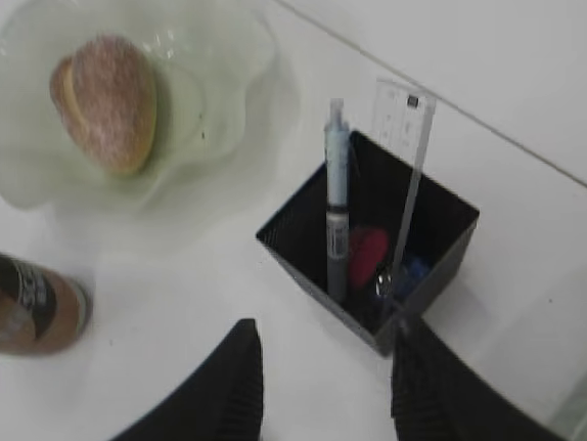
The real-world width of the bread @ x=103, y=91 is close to 6.8 cm.
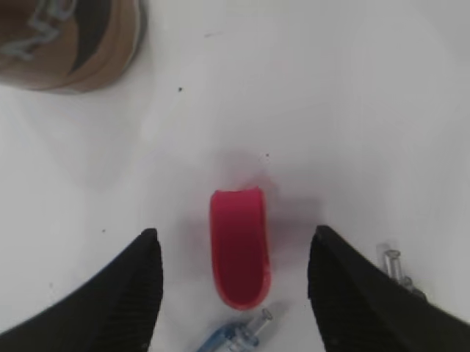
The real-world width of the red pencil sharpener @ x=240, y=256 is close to 1.9 cm.
